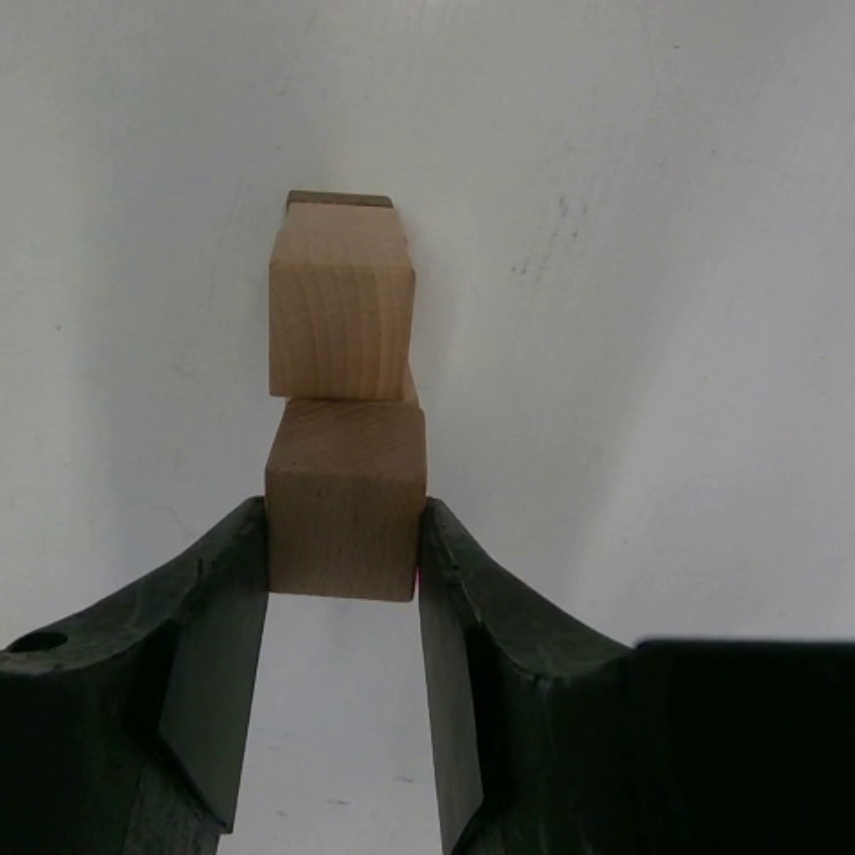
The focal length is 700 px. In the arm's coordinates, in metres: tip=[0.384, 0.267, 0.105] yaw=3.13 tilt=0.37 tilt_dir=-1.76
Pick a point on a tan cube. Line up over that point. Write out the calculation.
Tan cube: at (348, 462)
Where the gripper would land: (344, 511)
Error right in the picture ≈ 0.001 m
Error up in the picture ≈ 0.016 m
Picture right, in the arm's axes = (cos(yaw), sin(yaw)) = (cos(3.13), sin(3.13)) = (-1.000, 0.012)
Picture up, in the arm's axes = (-sin(yaw), cos(yaw)) = (-0.012, -1.000)
Move = error right × picture right + error up × picture up = 0.001 × (-1.000, 0.012) + 0.016 × (-0.012, -1.000) = (-0.001, -0.016) m
New position = tip + move = (0.384, 0.267) + (-0.001, -0.016) = (0.383, 0.251) m
Distance to move = √((-0.001)² + (-0.016)²) = 0.016 m
Lined up before the move (within 0.02 m)? 0.016 < 0.02, so yes
